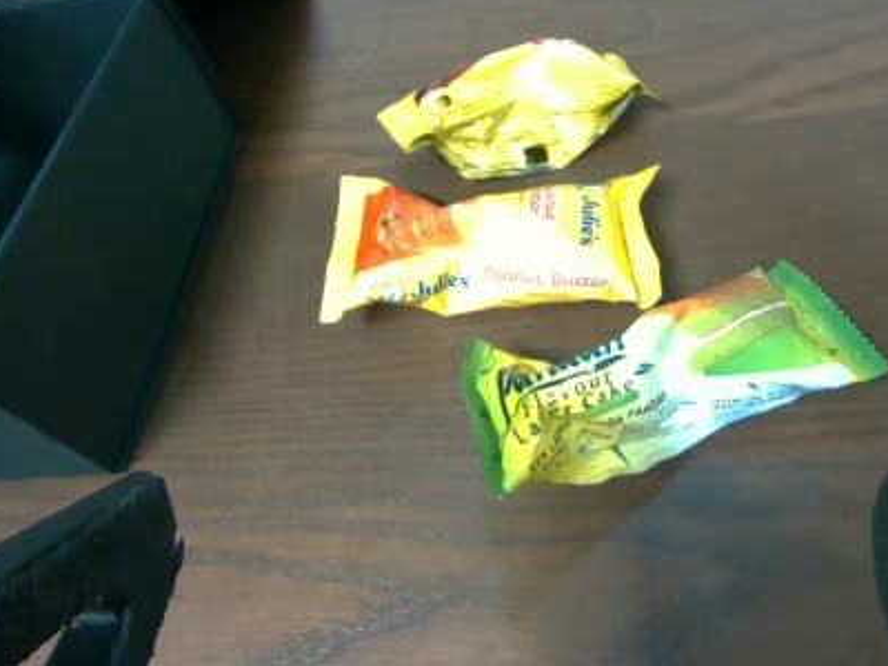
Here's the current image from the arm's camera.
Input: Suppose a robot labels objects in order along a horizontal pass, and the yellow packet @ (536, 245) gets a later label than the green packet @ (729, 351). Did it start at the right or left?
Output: right
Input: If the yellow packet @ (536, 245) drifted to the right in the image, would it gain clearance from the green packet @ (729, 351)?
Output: no
